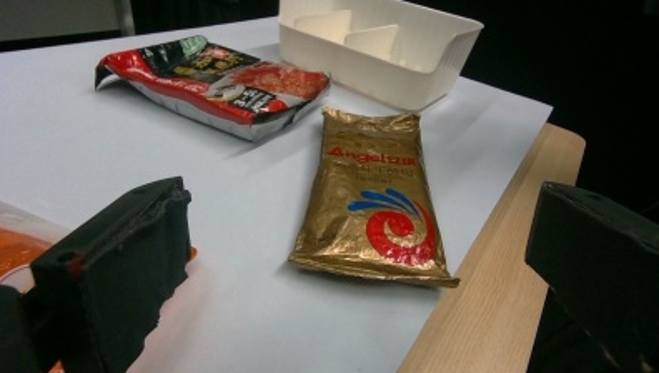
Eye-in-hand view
I want to know how far the spot at 240,240 is from the spot at 430,95. Measure in inches. Reply in plain English.
=> Between the spot at 240,240 and the spot at 430,95, the distance is 11 in.
I want to know how far the gold packet @ 371,202 is from the spot at 436,197. Measure in inches. Reply in plain English.
=> Between the gold packet @ 371,202 and the spot at 436,197, the distance is 3 in.
I want to know how far the spot at 448,205 is from the spot at 217,169. Measure in inches. Reply in plain English.
=> Between the spot at 448,205 and the spot at 217,169, the distance is 7 in.
I want to know how far the spot at 267,170 is from the spot at 609,352. Measure in inches. Reply in plain English.
=> Between the spot at 267,170 and the spot at 609,352, the distance is 10 in.
What depth does the camera see the gold packet @ 371,202 at (inches)? Reply in plain English.
=> In this image, the depth of the gold packet @ 371,202 is roughly 9 in.
Report the depth value at the spot at 240,240. Measure in inches. Reply in plain English.
=> The spot at 240,240 has a depth from the camera of 9 in.
